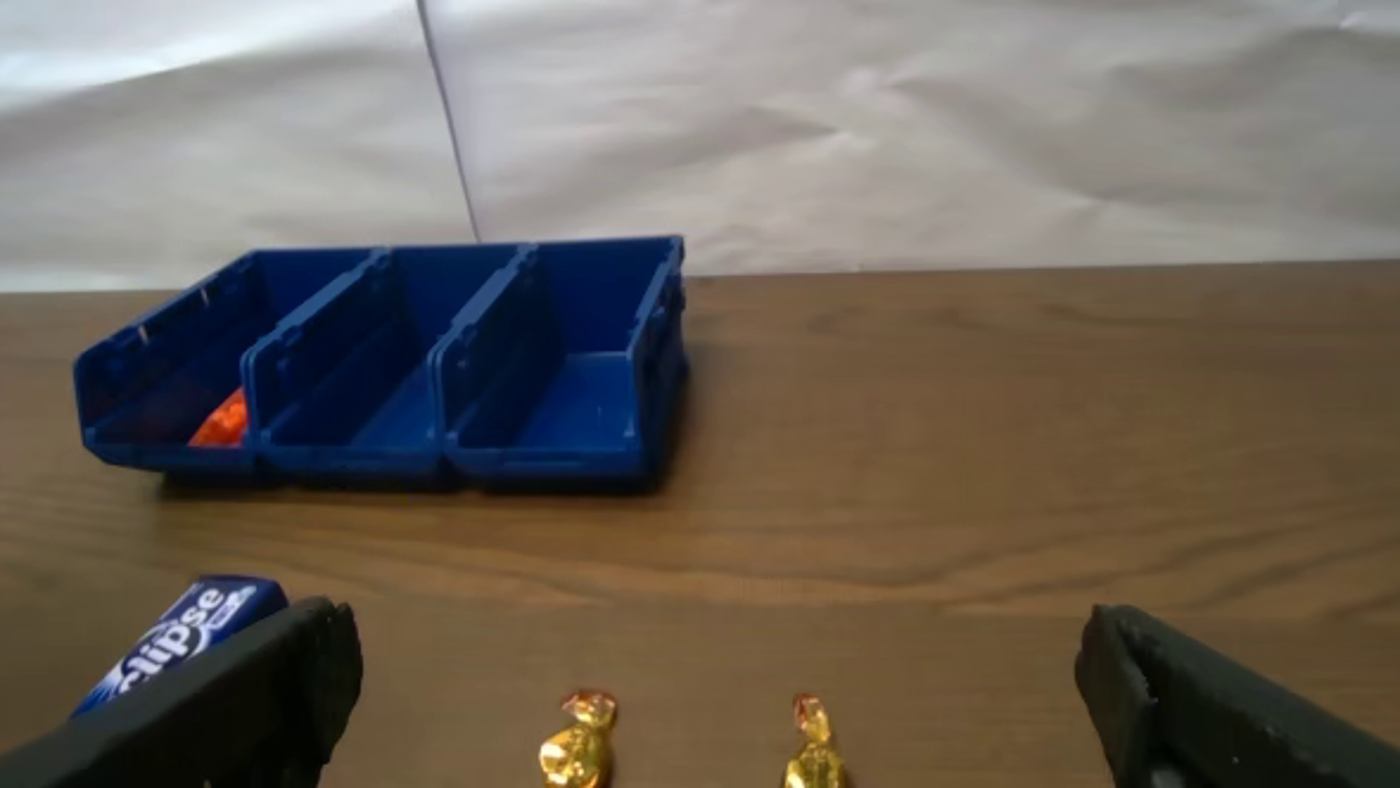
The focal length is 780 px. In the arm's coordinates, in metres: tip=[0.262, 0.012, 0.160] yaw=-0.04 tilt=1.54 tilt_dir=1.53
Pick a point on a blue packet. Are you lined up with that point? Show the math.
Blue packet: pixel (174, 642)
Going straight down, the gripper lands: below the picture
Offset right in the picture: about -0.229 m
Offset up in the picture: about 0.130 m
Picture right, in the arm's axes = (cos(yaw), sin(yaw)) = (cos(-0.04), sin(-0.04)) = (0.999, -0.040)
Picture up, in the arm's axes = (-sin(yaw), cos(yaw)) = (0.040, 0.999)
Move = offset right * picture right + offset up * picture up = -0.229 * (0.999, -0.040) + 0.130 * (0.040, 0.999) = (-0.224, 0.139) m
Target = tip + move = (0.262, 0.012) + (-0.224, 0.139) = (0.038, 0.151) m
Distance to move = sqrt((-0.224)^2 + 0.139^2) = 0.264 m
Lined up (within 0.02 m)? 0.264 >= 0.02, so no
